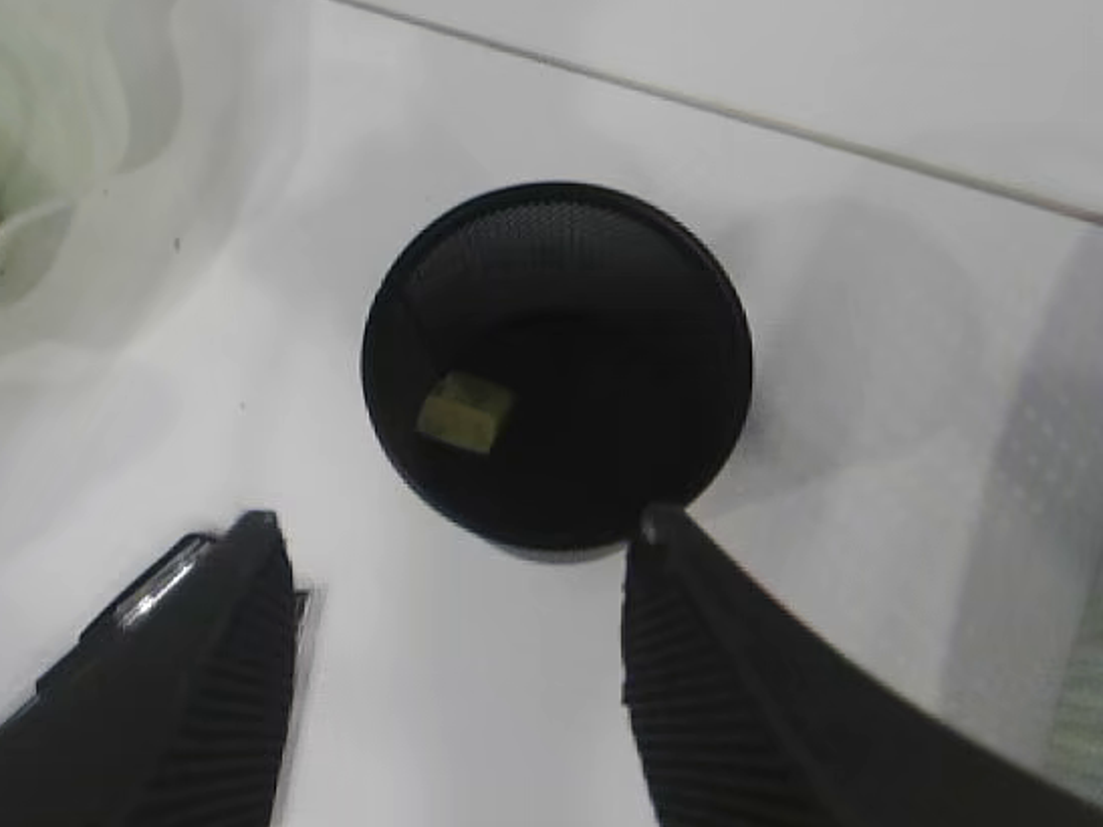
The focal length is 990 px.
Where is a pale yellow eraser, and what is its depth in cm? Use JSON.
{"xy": [466, 414], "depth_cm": 27.9}
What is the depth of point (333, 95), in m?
0.350
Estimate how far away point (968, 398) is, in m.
0.297
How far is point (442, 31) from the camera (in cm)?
35.5
